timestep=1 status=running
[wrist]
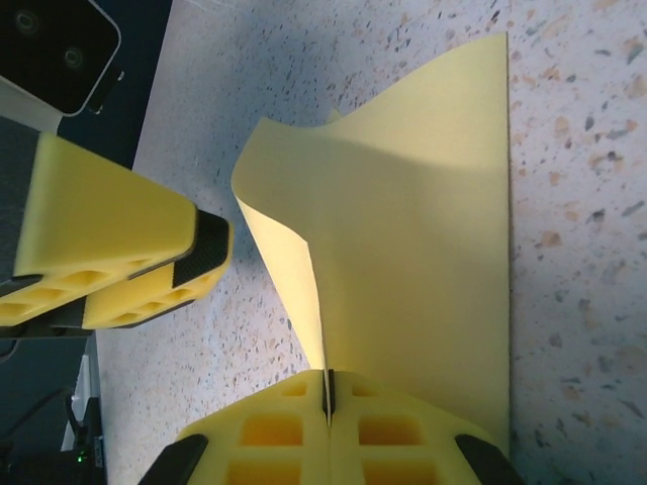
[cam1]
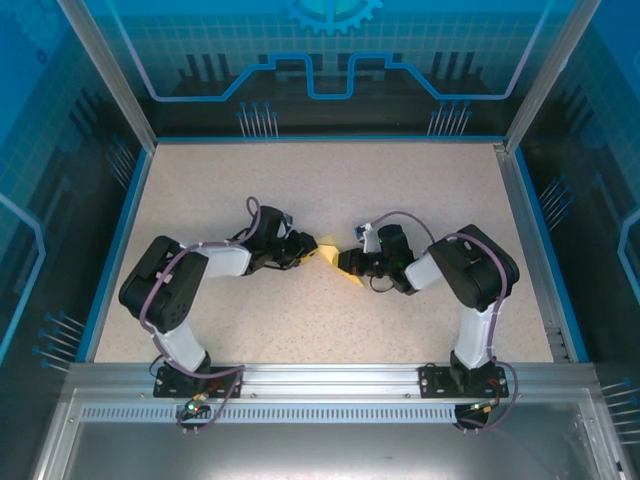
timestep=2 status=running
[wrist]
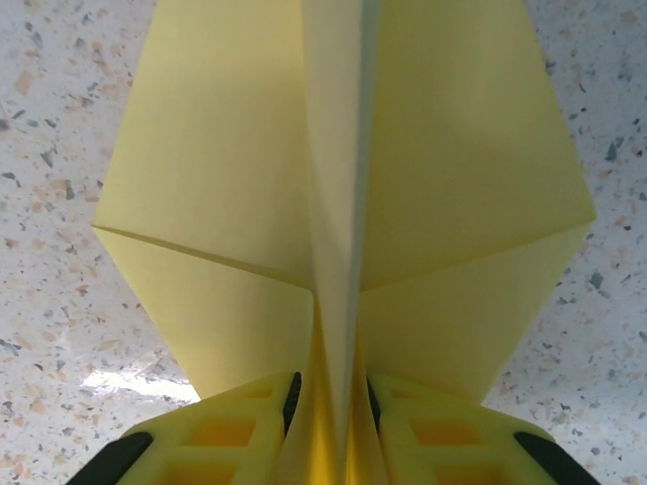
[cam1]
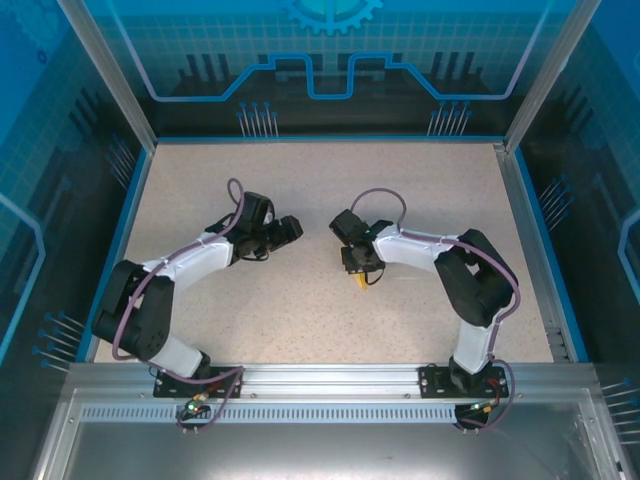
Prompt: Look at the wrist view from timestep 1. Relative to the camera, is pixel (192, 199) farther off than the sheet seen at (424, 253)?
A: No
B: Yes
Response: B

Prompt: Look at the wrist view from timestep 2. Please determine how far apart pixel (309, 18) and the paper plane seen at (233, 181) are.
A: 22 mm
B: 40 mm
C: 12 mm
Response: B

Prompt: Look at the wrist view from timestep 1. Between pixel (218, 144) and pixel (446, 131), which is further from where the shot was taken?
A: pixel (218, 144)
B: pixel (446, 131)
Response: A

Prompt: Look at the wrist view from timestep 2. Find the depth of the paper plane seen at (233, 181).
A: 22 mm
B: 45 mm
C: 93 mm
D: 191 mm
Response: C

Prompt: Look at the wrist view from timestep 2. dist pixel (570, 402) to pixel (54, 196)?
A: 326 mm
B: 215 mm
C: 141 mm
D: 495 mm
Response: C

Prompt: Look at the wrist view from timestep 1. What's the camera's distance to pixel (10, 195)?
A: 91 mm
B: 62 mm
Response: A

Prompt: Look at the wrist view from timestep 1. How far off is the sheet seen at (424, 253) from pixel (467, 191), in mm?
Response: 18 mm

